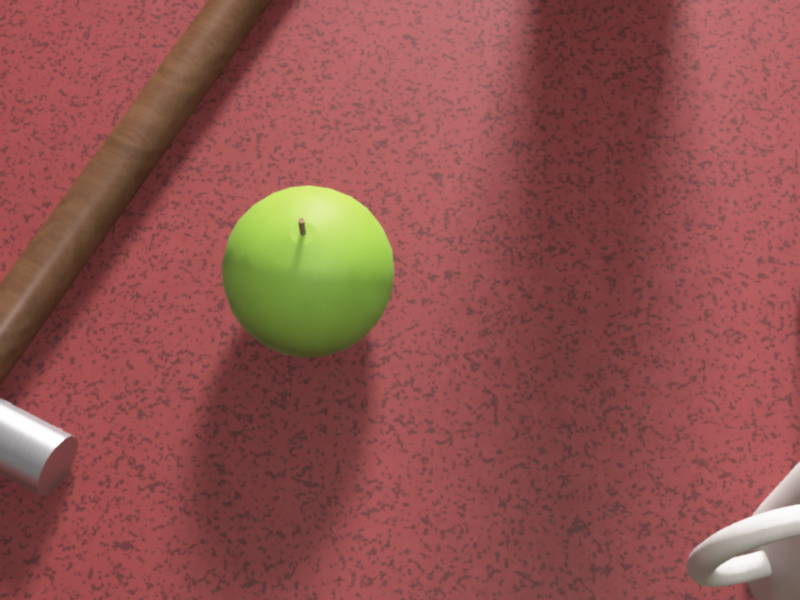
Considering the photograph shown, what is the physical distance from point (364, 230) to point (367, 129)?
105 millimetres

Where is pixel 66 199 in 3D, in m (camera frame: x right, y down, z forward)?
(-0.147, -0.044, 0.539)

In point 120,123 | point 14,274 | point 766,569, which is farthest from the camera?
point 120,123

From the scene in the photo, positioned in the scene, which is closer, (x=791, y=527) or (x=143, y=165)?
(x=791, y=527)

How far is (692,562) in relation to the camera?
430 millimetres

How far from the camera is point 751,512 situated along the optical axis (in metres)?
0.50

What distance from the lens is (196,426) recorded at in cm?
51.8

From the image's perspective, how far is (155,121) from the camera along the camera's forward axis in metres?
0.56

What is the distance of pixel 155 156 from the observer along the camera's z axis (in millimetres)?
559

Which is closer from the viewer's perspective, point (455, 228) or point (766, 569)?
point (766, 569)

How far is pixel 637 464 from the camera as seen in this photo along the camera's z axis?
0.51 meters

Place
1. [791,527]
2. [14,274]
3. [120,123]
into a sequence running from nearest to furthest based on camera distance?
[791,527]
[14,274]
[120,123]

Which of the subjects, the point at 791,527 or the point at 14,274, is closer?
the point at 791,527

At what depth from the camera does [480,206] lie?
565mm

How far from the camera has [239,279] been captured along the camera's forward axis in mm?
488

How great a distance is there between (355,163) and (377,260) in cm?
9.6

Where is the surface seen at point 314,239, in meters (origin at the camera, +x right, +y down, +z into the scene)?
(-0.034, -0.024, 0.482)

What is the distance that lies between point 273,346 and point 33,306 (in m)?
0.11

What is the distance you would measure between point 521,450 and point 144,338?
0.559 feet

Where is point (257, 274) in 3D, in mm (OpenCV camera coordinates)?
(-56, -10, 483)

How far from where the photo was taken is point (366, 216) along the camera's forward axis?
500 mm

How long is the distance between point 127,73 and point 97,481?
0.21 m

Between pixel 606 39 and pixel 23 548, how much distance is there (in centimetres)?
36.0
